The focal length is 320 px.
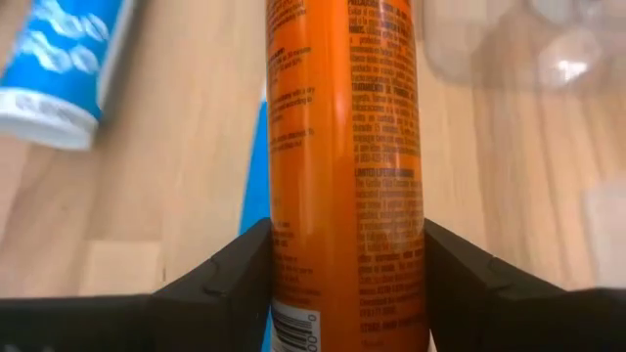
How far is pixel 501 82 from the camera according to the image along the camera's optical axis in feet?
0.788

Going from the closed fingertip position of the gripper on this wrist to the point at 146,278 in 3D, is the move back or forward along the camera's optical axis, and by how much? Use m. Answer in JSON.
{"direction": "forward", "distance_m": 0.081}

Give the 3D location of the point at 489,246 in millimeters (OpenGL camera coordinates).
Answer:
(117, -45, -206)

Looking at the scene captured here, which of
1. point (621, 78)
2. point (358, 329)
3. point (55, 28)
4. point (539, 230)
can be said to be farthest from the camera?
point (621, 78)

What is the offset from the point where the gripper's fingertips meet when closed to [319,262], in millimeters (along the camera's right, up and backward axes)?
(-8, -2, 32)

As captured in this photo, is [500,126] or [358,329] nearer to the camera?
[358,329]

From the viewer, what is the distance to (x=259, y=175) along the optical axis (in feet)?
0.687

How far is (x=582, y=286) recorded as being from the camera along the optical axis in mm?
201

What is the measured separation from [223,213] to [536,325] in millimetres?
178

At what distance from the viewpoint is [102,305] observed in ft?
0.113

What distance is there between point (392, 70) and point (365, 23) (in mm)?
14

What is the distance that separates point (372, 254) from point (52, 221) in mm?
213

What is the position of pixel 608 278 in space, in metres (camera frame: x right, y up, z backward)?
(0.193, -0.065, -0.203)

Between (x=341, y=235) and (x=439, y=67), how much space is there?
0.213m

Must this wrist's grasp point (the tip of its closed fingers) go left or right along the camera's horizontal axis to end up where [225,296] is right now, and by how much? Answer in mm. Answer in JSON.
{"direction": "left", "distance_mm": 26}

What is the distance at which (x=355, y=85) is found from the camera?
0.262ft

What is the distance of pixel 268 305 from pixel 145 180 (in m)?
0.154

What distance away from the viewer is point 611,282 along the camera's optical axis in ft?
0.665

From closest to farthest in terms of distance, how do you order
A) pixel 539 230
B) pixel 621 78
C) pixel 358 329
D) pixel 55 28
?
pixel 358 329
pixel 55 28
pixel 539 230
pixel 621 78

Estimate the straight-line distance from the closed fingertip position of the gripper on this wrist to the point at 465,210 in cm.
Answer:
13.9

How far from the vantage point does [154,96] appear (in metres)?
0.222

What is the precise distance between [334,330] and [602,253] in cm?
22.8

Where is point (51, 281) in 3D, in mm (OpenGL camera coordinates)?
(-154, -61, -186)

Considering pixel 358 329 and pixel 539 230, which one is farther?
pixel 539 230

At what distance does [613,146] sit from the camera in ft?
0.753

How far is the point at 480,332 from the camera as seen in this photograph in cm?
6.5

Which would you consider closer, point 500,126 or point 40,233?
point 40,233
